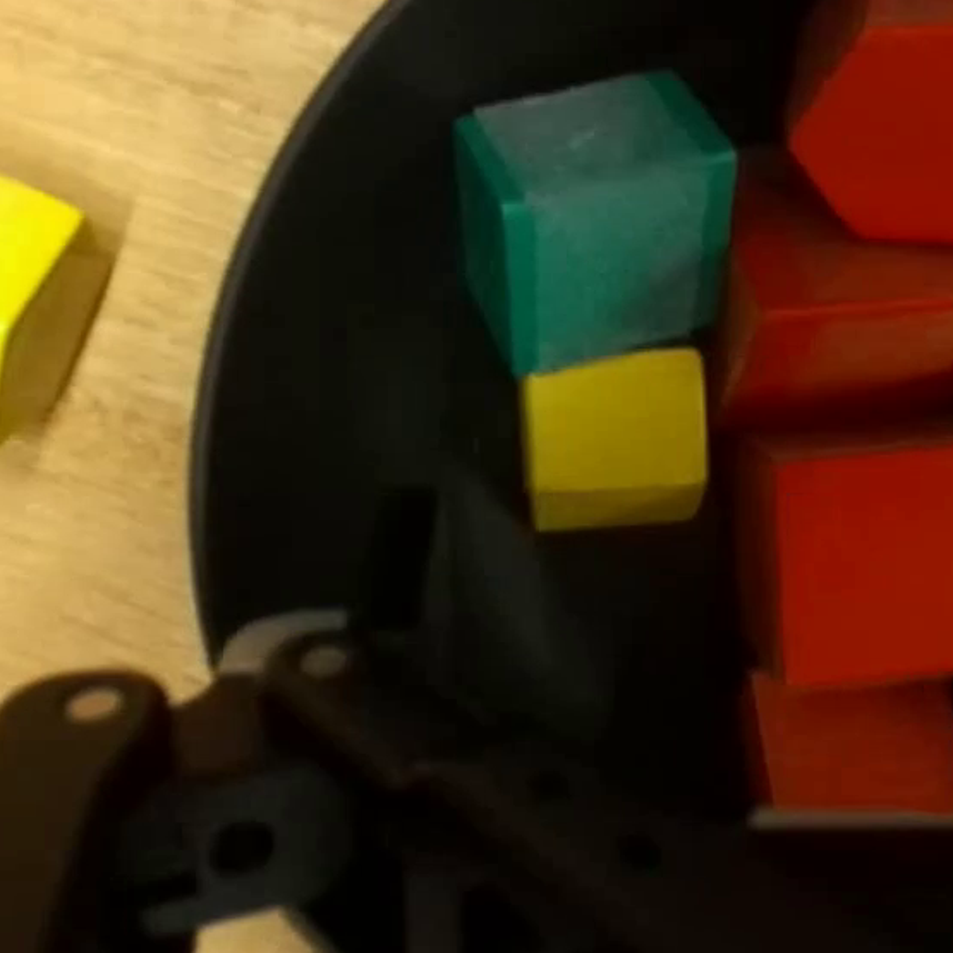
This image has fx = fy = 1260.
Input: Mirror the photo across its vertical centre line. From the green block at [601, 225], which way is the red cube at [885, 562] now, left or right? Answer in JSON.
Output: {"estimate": "left"}
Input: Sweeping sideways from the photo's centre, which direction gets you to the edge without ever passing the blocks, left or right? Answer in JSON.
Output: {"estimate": "left"}
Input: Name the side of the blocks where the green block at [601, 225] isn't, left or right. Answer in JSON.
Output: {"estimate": "right"}
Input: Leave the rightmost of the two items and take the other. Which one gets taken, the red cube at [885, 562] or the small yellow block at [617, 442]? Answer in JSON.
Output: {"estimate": "the small yellow block"}
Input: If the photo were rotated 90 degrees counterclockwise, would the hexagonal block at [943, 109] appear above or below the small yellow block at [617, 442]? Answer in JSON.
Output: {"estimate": "above"}
